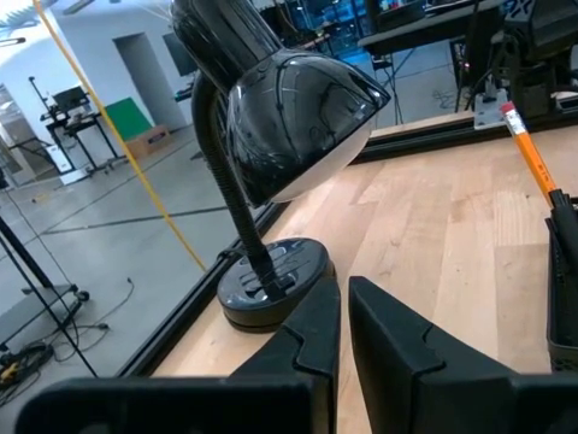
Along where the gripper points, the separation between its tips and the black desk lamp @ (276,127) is 17.1 cm.
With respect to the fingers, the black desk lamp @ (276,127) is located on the left.
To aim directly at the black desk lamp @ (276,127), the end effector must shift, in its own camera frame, up.
